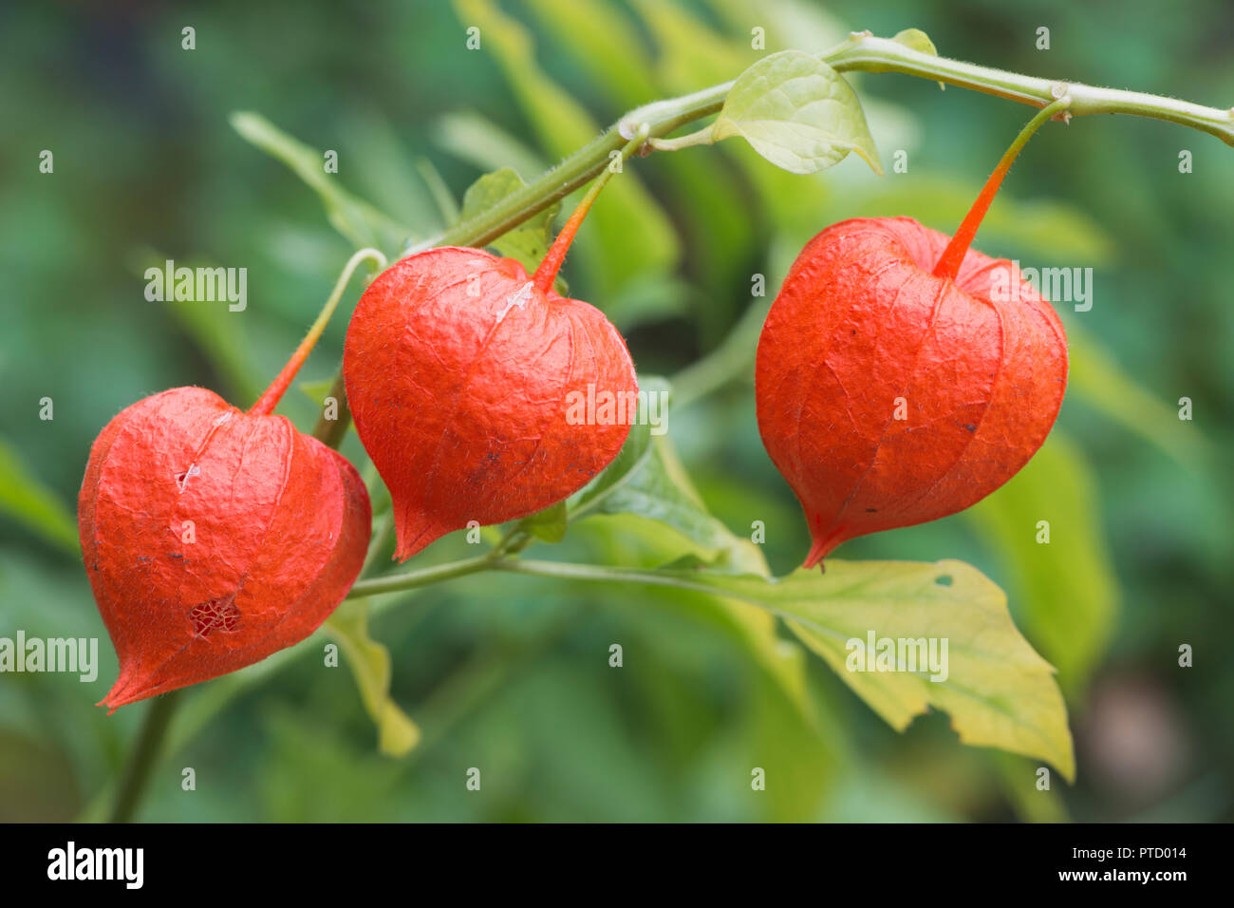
1. Tell me how far into the scene the ribbed orange husk near (x=901, y=378) sits, measured from the camera.
~22.0 cm
2. Tell me how far into the scene the curved plant stem near (x=988, y=193) sits, measured from the camera.
~22.4 cm
3. Tell me how far into the scene the small green leaf near (x=913, y=613) sits, measured from the camera.
~26.4 cm
4. Tell me how far into the scene the green foliage near (x=796, y=114) sits, measured from the camera.
~22.6 cm
5. Tell me how far into the scene the point at (x=794, y=120) sits, measured from the camera.
~22.6 cm
6. Tell me how far into the scene the point at (x=255, y=467) sits, measured from the camera.
~21.6 cm
7. Measure the curved plant stem near (x=988, y=193) to the small green leaf near (x=913, y=613), straight line.
~7.3 cm
8. How far is it from the ribbed orange husk near (x=901, y=378) over to the green foliage near (x=796, y=114)?
~3.9 cm
